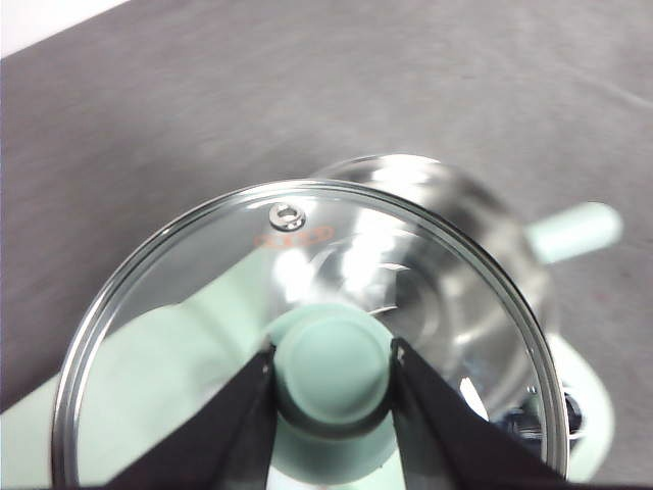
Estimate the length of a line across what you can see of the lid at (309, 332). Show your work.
Physical size ≈ 15.2 cm
Edge pixels: (73, 339), (537, 327)
Apparent size = √((537 − 73)² + (339 − 327)²) = 464 px
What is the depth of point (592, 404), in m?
0.319
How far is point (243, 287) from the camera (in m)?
0.175
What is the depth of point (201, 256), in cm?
16.8
